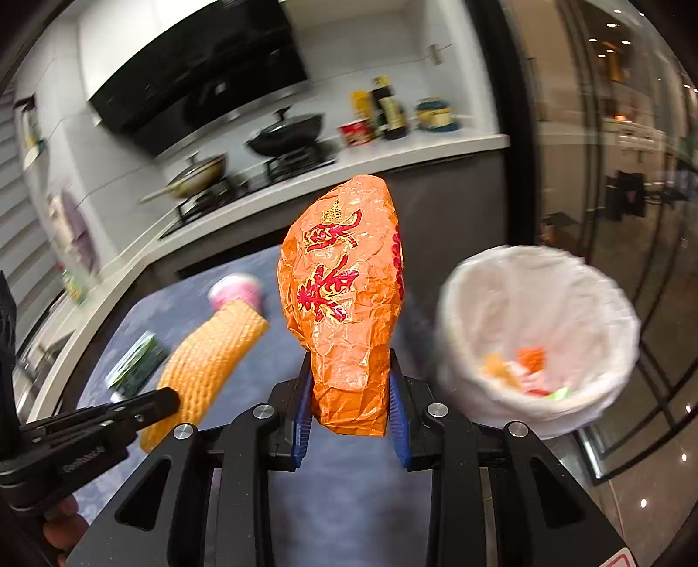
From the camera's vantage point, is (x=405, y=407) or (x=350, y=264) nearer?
(x=405, y=407)

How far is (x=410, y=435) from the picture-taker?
7.0 centimetres

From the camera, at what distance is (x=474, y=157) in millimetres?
700

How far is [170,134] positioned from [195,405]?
141.2 centimetres

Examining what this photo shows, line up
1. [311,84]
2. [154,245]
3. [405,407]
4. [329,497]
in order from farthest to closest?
[311,84] > [154,245] > [329,497] > [405,407]

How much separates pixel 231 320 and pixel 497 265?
0.34m

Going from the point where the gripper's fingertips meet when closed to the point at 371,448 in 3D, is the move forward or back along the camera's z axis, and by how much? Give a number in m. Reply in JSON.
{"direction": "forward", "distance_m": 0.071}

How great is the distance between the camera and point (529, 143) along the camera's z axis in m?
0.58

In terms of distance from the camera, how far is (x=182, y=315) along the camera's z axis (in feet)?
1.50

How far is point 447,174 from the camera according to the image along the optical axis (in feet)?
2.41

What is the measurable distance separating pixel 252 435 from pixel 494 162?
3.050ft

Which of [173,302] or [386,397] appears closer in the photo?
[386,397]

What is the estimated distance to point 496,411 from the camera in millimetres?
232

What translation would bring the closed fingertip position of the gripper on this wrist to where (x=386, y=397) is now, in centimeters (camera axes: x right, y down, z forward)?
(1.2, 0.2, -3.4)

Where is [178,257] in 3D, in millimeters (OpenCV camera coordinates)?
(-622, -131, 828)

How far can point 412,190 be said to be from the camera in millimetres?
764

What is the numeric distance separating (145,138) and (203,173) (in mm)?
560

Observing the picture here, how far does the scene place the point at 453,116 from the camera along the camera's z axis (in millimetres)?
861

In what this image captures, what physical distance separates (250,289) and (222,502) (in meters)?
0.35

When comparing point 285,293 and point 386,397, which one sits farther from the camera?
point 285,293

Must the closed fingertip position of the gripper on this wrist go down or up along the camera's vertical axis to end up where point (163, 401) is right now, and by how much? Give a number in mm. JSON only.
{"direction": "down", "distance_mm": 30}

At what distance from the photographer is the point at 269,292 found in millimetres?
428

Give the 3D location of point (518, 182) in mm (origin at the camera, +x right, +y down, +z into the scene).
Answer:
(558, -367, 718)

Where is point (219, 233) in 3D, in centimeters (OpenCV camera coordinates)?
(-42.9, -19.6, 79.8)

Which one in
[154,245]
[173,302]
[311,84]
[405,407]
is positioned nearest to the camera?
[405,407]

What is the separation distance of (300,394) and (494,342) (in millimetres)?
394

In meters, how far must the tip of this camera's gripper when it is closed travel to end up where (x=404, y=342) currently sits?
0.17
